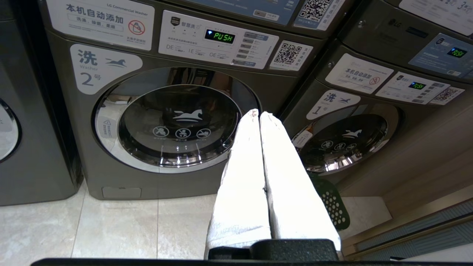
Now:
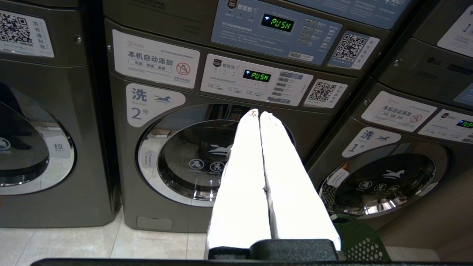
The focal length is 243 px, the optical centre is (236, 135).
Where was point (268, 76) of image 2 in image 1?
[232, 36]
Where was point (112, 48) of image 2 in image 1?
[45, 1]
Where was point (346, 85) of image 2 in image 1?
[311, 47]
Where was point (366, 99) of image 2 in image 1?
[330, 62]
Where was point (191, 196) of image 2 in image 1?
[158, 164]
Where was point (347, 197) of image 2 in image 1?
[311, 156]
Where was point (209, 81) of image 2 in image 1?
[167, 42]
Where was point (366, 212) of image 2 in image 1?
[327, 169]
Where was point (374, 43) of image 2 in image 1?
[340, 2]
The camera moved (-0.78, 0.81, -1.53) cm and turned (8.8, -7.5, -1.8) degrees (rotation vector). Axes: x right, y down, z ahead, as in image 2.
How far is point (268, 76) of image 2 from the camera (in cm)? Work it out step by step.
In image 1: (232, 36)
Lens distortion: small
Without the rotation = (232, 36) rotated by (-8.8, 7.5, 1.8) degrees = (266, 77)
Disparity in x = 266 − 268 = -2 px, too small to triangulate
Depth ≈ 60.9 cm
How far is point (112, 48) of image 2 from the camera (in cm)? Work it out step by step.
In image 1: (45, 1)
Lens distortion: small
Without the rotation = (45, 1) rotated by (-8.8, 7.5, 1.8) degrees = (105, 50)
Disparity in x = 105 − 112 = -7 px, too small to triangulate
Depth ≈ 54.1 cm
